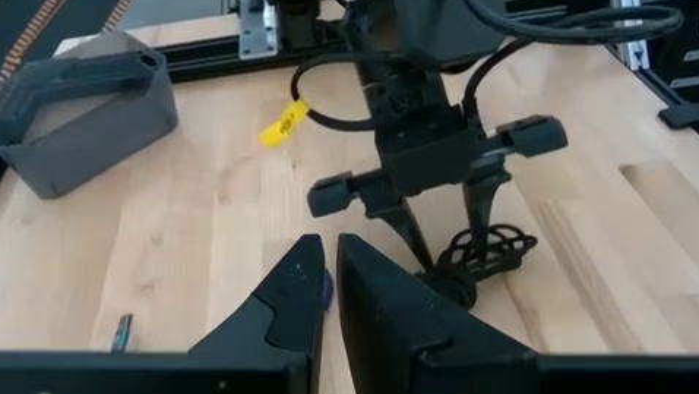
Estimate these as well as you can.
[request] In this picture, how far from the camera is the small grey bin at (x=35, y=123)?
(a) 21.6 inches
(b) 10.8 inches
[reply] a
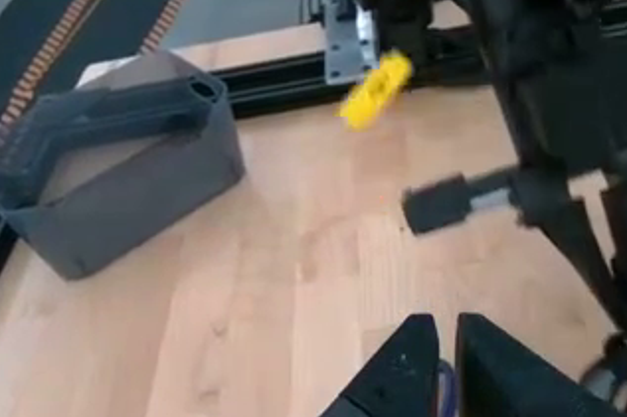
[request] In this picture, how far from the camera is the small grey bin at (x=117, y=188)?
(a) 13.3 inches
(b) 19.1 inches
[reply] b
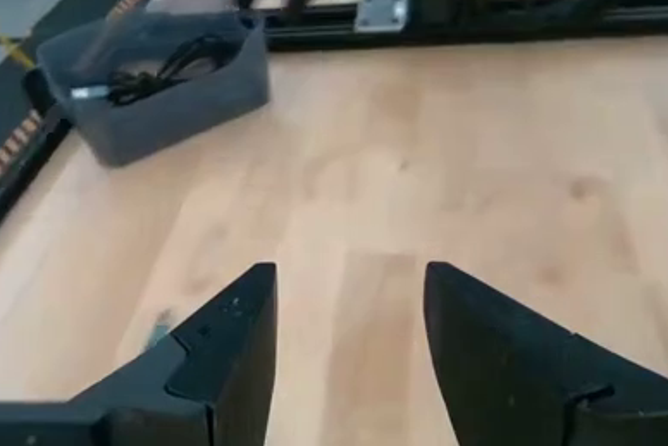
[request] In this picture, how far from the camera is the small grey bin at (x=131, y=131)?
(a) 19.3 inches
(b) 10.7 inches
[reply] a
